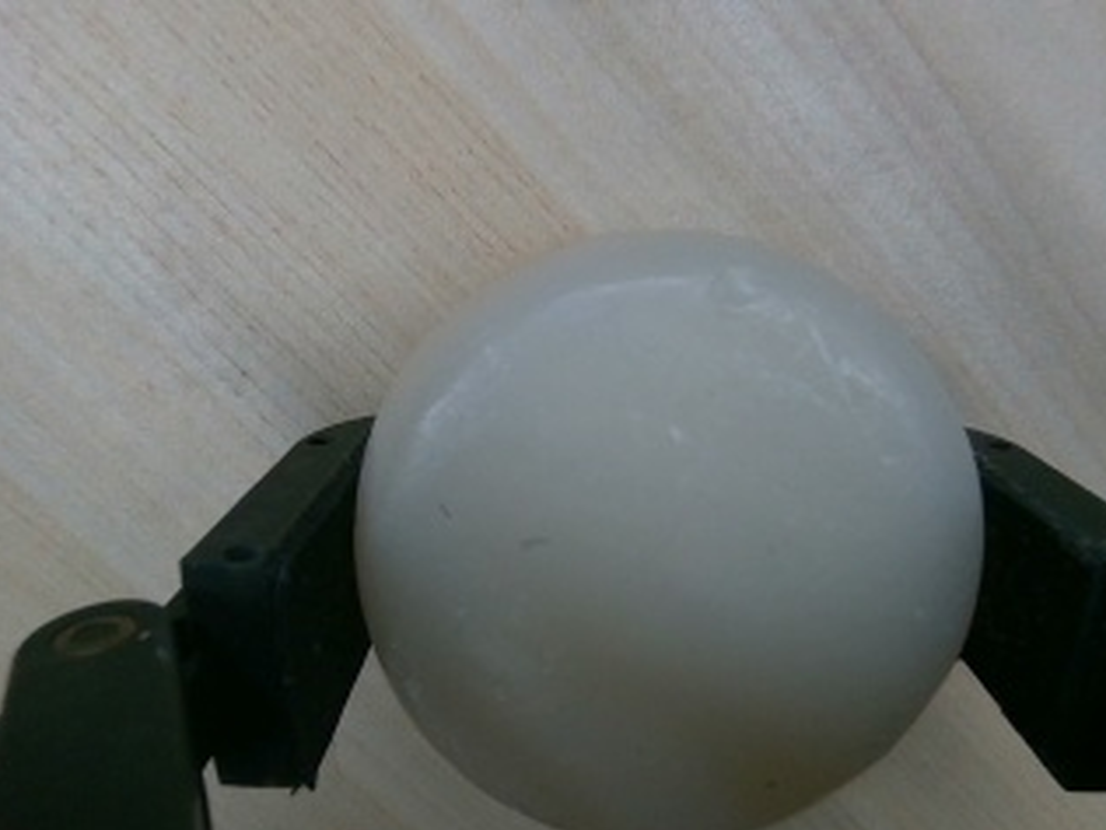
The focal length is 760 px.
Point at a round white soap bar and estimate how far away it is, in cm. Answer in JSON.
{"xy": [670, 499], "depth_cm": 6.3}
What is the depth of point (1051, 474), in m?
0.081
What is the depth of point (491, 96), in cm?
9.9
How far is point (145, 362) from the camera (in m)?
0.103
